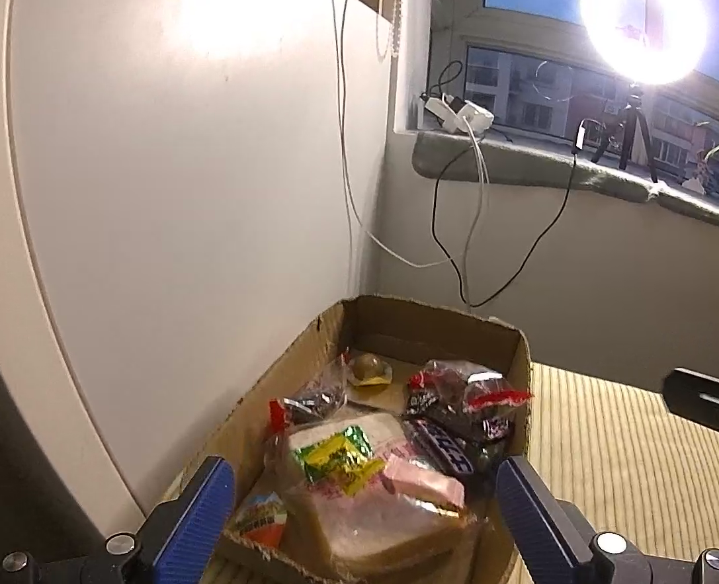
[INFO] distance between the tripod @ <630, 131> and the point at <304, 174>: 26.4 inches
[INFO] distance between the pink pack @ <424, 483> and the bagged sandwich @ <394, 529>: 1.2 inches
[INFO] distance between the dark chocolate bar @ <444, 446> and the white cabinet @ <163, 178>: 10.0 inches
